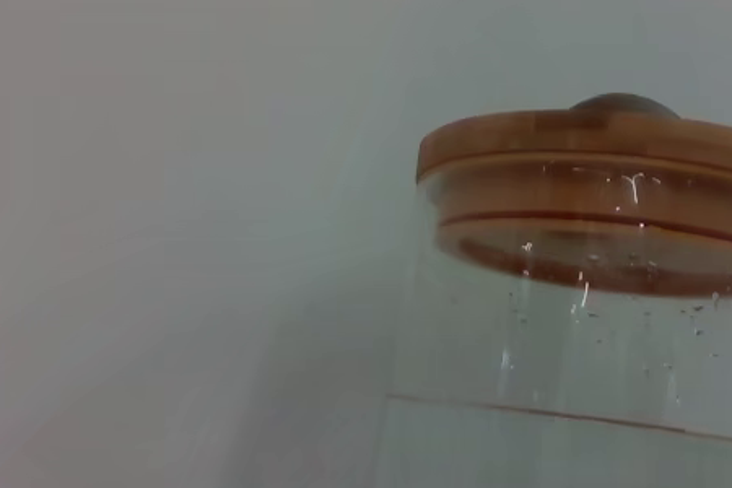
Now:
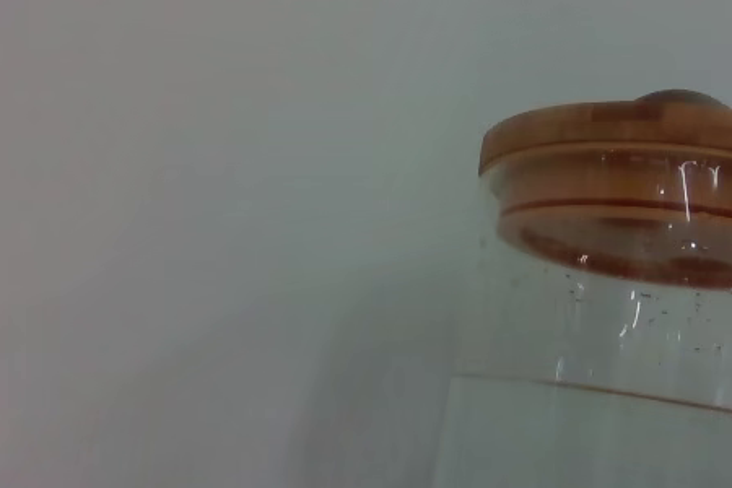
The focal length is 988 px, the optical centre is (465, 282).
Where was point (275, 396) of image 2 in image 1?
[204, 415]
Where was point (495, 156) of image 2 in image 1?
[433, 165]
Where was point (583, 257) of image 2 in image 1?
[524, 272]
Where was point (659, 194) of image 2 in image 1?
[603, 206]
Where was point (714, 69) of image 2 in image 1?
[657, 72]
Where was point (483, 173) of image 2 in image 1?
[421, 181]
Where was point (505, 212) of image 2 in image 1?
[443, 223]
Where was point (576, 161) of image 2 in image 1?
[517, 172]
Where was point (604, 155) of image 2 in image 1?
[546, 165]
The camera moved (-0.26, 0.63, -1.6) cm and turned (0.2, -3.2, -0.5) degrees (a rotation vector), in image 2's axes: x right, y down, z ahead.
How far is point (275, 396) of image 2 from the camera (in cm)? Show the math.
Same point in image 1: (204, 415)
Lens distortion: small
Corrected for the turn = (204, 415) rotated by (-0.2, 3.2, 0.5) degrees = (261, 415)
Shift in y = 415 - 396 = 19 px
Pixels from centre = 415 - 282 = 133 px
Depth = (focal length * move down - pixels from centre * move ahead) / shift = (988 * 0.63 - 133 * (-1.6)) / 19 = (622.44 - (-212.8)) / 19 = 835.24 / 19 = 44.0 cm
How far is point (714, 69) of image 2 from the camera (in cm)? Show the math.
Same point in image 1: (657, 72)
Lens distortion: small
Corrected for the turn = (657, 72) rotated by (-0.2, 3.2, 0.5) degrees = (717, 75)
Shift in y = 75 - 69 = 6 px, too small to triangulate
Depth by eye ≈ 49.8 cm
